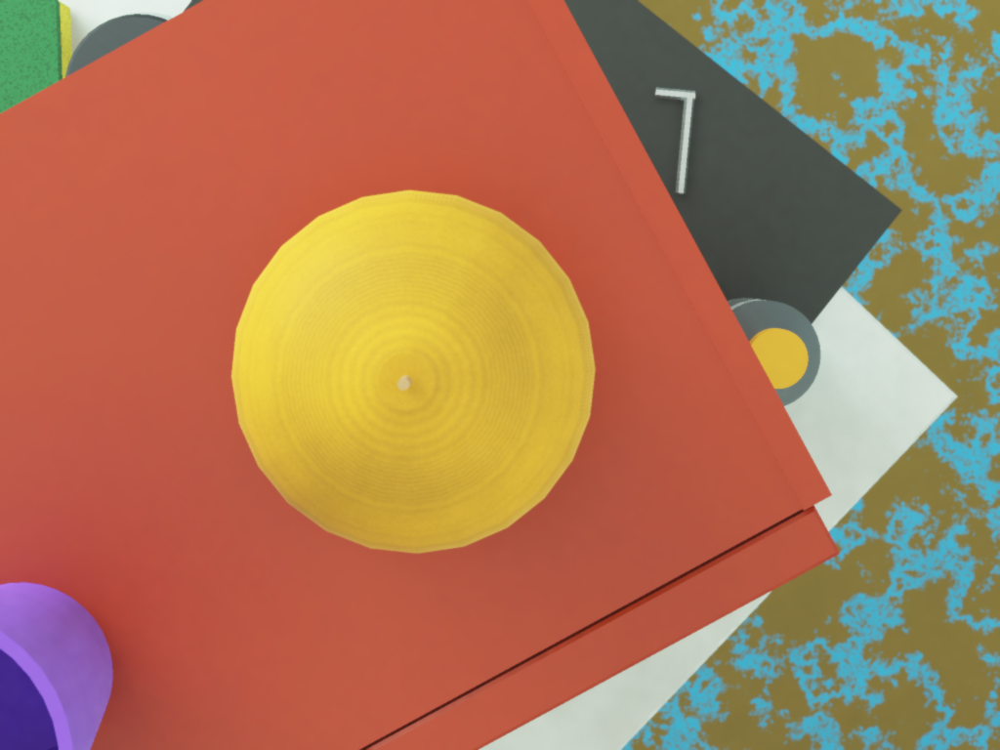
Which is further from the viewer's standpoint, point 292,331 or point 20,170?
point 20,170

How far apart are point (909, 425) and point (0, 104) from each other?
541mm

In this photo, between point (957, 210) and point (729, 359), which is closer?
point (729, 359)

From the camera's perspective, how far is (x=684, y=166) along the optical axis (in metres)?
1.072

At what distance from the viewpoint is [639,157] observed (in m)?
0.477

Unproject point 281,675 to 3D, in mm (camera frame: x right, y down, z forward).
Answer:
(-56, 77, 485)

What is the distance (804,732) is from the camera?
1.840 meters

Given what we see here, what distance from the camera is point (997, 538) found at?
6.002 ft

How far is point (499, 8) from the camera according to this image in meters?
0.476

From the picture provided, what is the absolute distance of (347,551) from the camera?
48.3 cm

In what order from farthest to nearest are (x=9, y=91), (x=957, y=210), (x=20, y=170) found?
1. (x=957, y=210)
2. (x=9, y=91)
3. (x=20, y=170)

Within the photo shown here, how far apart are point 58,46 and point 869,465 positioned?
1.682 ft

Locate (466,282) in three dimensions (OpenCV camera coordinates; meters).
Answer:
(-0.007, -0.020, 0.408)

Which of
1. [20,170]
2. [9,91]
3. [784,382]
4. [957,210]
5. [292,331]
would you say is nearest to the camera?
[292,331]

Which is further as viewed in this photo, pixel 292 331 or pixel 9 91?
pixel 9 91

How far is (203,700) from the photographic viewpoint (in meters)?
0.486

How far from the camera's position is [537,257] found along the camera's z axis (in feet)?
1.394

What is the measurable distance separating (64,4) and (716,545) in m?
0.697

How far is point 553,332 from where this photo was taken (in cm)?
41.6

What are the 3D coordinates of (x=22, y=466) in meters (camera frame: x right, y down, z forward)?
(-0.121, 0.023, 0.482)

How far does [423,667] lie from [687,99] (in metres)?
0.641

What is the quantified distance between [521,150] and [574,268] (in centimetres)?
3.2

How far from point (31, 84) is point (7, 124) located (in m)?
0.587
